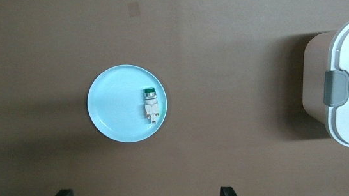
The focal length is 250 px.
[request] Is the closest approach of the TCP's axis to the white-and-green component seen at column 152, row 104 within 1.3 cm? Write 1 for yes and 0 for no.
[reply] 0
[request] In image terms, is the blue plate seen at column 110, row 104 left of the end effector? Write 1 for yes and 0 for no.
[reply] 1
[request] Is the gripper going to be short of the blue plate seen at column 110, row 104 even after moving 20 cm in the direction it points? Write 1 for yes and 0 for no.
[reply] 1
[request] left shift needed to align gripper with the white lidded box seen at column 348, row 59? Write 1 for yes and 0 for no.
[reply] 0
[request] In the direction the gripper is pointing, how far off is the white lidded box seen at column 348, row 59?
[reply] 27.5 cm
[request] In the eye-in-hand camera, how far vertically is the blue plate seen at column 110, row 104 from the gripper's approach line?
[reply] up: 1.5 cm
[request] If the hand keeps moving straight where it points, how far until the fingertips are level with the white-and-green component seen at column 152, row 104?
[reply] 39.8 cm
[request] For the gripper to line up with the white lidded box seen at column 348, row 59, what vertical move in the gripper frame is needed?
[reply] up: 11.0 cm
